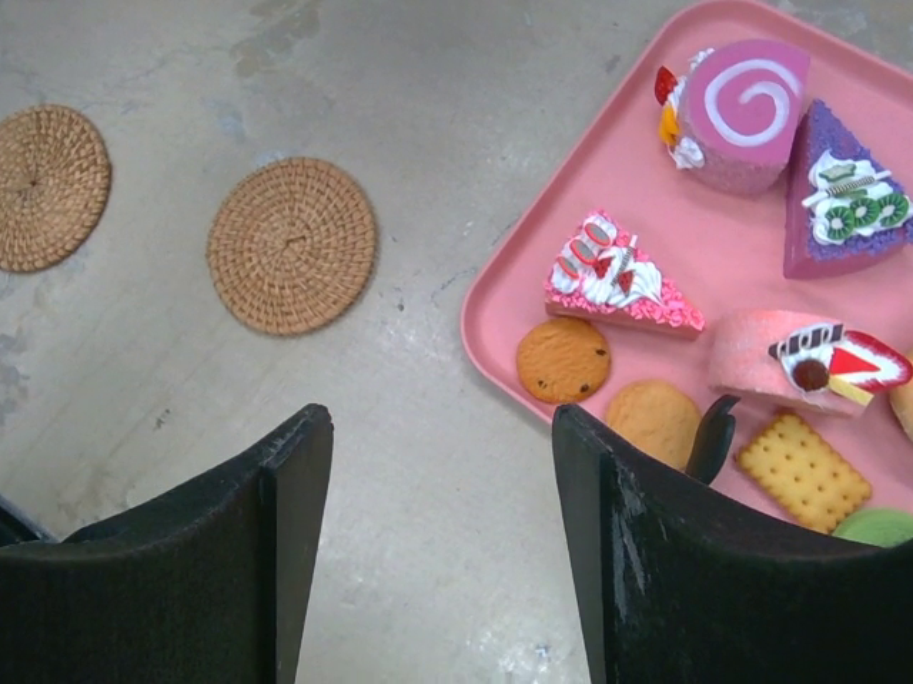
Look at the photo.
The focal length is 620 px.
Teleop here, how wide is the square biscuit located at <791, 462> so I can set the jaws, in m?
Approx. 0.033 m

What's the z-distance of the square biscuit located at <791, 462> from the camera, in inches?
Approx. 10.4 in

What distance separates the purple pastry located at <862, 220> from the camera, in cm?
Approx. 24.3 cm

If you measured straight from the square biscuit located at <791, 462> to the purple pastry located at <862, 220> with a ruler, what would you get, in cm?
Approx. 10.3 cm

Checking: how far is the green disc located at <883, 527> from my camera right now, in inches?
Approx. 9.9 in

